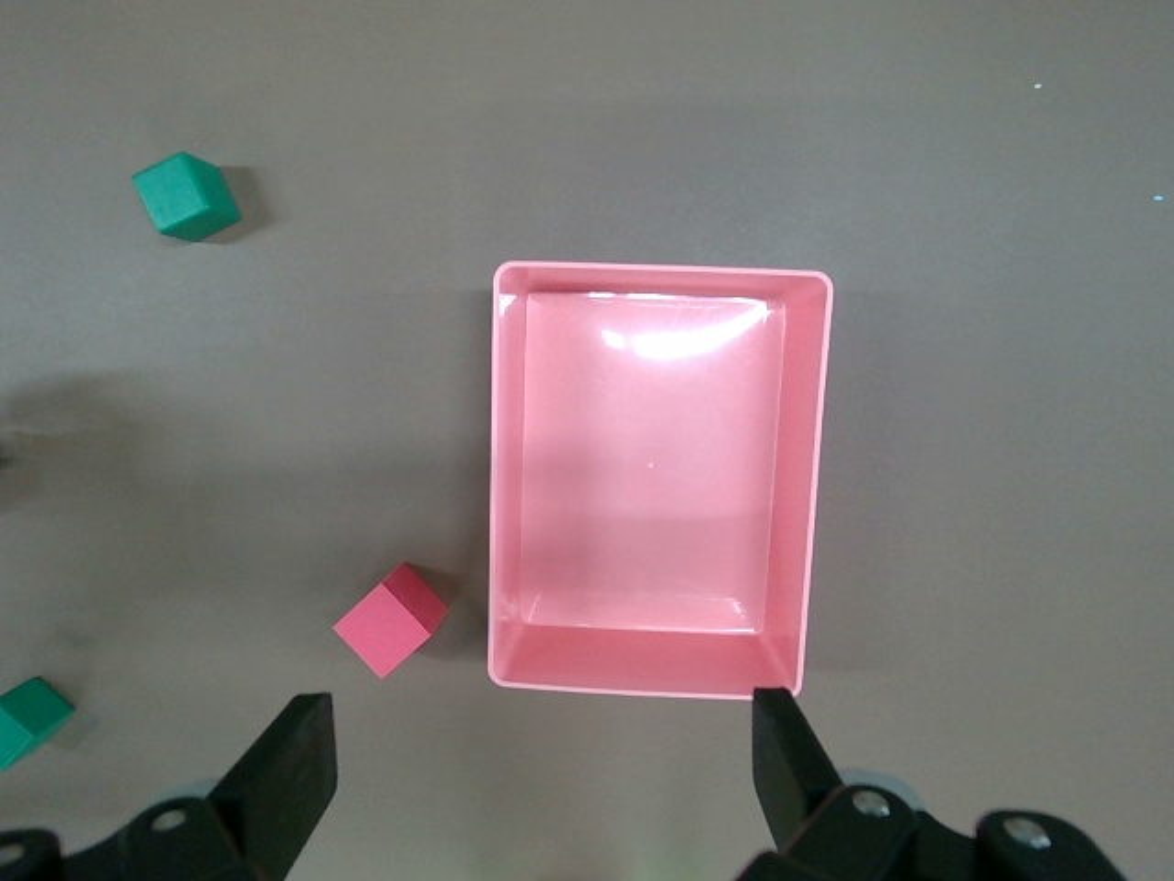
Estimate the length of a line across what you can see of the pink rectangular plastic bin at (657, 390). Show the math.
Actual size ~ 24.2 cm
Edges: (492, 475), (815, 485)
Size in the image = sqrt((815 - 492)**2 + (485 - 475)**2) = 323 px
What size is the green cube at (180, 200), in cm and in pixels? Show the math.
Actual size ~ 6.6 cm
Edges: (150, 216), (224, 179)
Size in the image = sqrt((224 - 150)**2 + (216 - 179)**2) = 83 px
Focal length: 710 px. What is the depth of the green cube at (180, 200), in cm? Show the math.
Depth = focal length * actual size / size in the image = 710 * 6.6 / 83 = 56.5 cm
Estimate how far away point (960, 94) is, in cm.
56.2
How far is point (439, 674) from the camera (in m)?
0.65
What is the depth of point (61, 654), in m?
0.67
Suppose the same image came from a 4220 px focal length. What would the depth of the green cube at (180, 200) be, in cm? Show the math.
Depth = focal length * actual size / size in the image = 4220 * 6.6 / 83 = 335.6 cm
